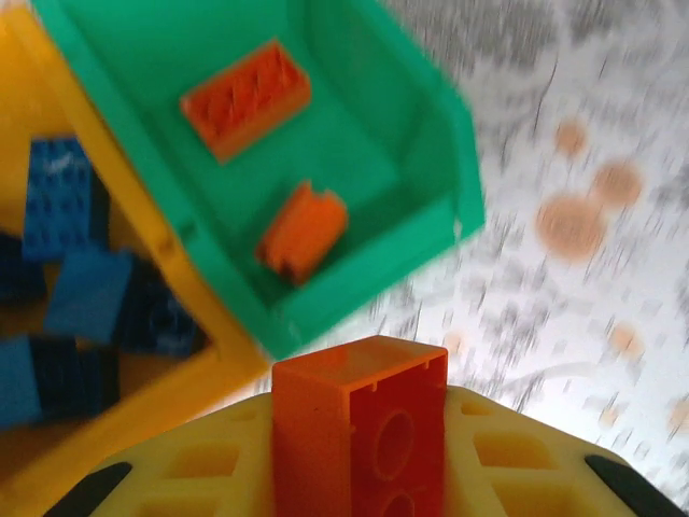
To drag the orange brick at column 235, row 108 away from the centre of the photo, which way should it be pulled, left or right?
Left
If the orange brick at column 235, row 108 were moved to the other side of the blue brick at column 68, row 201, which way would it travel in the picture, right or left?
Left
Is the pixel column number of the blue brick at column 68, row 201 higher than that of the image's centre column?
No
Suppose the wrist-camera picture is spun 180 degrees. Of the orange brick at column 235, row 108 or the blue brick at column 68, row 201, which ends up closer to the image's top?
The blue brick
